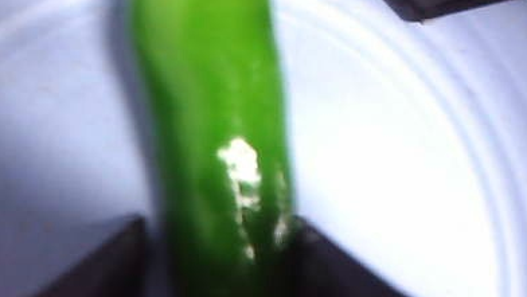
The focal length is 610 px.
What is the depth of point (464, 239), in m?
0.16
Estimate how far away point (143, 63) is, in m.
0.13
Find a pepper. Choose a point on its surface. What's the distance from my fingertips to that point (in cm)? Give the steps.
Where the fingertips would meet: pixel (219, 238), depth ≈ 13.3 cm
Pepper: pixel (202, 39), depth ≈ 12.6 cm
Forward = object depth − fingertip depth = 12.6 − 13.3 = -0.7 cm
Right of the fingertips ≈ -0.4 cm
Down from the fingertips ≈ -4.2 cm
Straight-line distance = √(forward² + right² + down²) = √((-0.7)² + (-0.4)² + (-4.2)²) = 4.3 cm
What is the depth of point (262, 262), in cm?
12.3
